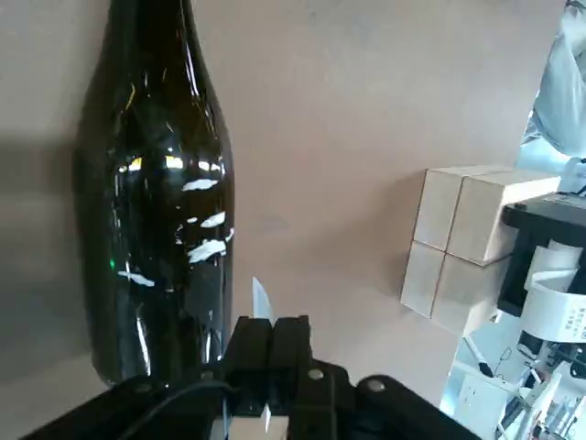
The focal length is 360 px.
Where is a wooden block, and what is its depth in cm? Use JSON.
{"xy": [426, 260], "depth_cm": 47.4}
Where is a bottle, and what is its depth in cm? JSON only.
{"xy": [153, 171], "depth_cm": 16.5}
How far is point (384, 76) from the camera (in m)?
0.353
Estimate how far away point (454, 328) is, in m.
0.452
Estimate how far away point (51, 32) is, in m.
0.184
